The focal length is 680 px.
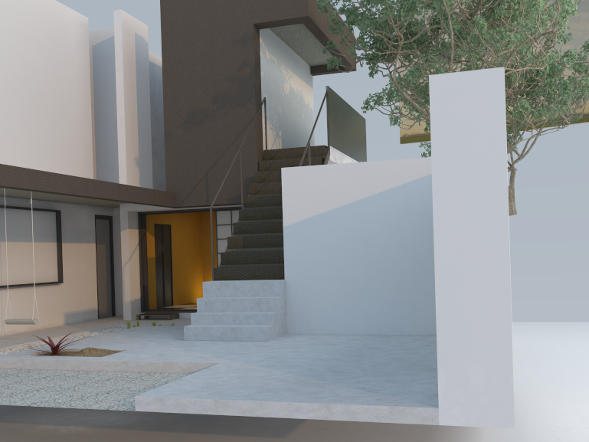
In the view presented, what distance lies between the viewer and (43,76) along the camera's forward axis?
11.9 meters

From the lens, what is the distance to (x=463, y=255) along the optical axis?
4.49 metres

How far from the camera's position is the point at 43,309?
11.5m

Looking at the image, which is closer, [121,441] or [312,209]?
[121,441]

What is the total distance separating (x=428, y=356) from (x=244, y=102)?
639 centimetres

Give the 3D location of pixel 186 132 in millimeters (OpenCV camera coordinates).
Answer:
(-1899, -1544, 12003)

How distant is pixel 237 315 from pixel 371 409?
14.0ft

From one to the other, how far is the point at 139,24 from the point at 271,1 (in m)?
3.24

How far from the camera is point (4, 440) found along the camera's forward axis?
22.4 ft

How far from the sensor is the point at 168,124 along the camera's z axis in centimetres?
1211

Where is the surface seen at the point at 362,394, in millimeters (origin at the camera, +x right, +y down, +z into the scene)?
(511, 1303, 5003)

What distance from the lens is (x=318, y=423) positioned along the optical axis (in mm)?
7137

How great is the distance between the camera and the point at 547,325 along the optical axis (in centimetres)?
1569

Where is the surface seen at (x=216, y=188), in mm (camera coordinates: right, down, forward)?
(-1355, -554, 11784)

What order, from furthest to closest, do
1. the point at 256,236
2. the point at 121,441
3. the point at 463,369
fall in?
the point at 256,236, the point at 121,441, the point at 463,369

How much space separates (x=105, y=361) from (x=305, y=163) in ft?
17.4

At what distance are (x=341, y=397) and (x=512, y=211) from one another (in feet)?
41.7

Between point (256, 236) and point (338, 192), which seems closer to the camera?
point (338, 192)

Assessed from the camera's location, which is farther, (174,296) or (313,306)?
(174,296)

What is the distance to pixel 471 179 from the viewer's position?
14.8ft

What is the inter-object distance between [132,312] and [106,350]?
4.81 meters

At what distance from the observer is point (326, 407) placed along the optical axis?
4.73 metres

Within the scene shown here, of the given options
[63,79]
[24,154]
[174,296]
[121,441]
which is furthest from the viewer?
[174,296]
